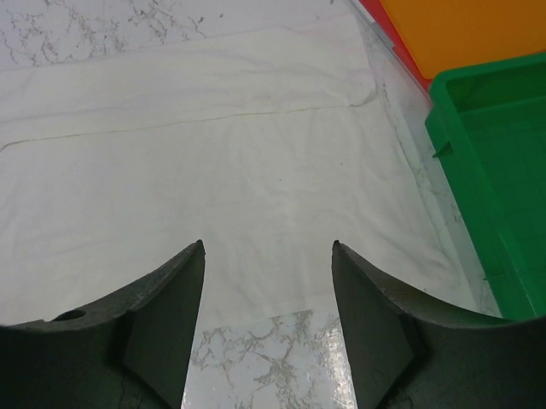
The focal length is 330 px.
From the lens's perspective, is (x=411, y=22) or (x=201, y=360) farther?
(x=411, y=22)

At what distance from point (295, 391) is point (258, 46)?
37.1 centimetres

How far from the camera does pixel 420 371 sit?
6.3 cm

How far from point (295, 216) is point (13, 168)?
0.310m

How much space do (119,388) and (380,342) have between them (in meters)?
0.062

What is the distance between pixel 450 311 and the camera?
76 millimetres

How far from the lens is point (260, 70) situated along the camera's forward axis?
388 mm

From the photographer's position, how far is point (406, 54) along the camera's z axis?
364 millimetres

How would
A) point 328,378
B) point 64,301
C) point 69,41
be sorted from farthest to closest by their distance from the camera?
point 69,41
point 64,301
point 328,378

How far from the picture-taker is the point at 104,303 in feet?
0.274

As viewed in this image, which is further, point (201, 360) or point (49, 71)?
point (49, 71)

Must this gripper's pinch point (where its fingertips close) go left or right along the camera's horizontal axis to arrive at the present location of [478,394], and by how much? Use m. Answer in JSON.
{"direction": "right", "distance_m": 0.034}

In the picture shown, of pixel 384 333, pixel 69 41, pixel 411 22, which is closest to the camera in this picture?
pixel 384 333

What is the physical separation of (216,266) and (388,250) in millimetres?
162

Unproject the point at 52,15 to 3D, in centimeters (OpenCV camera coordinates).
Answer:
(-28.8, -24.9, 43.3)

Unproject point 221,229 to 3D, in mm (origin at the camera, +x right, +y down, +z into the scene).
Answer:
(-49, 24, 325)

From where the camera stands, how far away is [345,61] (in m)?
0.387

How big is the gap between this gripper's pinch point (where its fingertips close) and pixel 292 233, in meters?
0.174

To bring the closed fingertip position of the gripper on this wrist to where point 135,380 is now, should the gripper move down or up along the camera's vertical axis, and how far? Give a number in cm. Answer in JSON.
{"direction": "down", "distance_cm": 1.9}

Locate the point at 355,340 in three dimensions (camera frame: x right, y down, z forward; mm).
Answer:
(28, 45, 110)

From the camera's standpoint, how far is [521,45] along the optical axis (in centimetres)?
36.0

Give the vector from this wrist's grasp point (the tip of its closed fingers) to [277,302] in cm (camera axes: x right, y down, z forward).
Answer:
(0.8, 6.7, 15.2)

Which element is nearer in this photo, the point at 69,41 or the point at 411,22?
the point at 411,22

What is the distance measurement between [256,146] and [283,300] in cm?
16.0

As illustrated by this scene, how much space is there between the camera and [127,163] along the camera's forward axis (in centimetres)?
35.4

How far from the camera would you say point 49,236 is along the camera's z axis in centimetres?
33.0

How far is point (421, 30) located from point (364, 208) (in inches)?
8.72
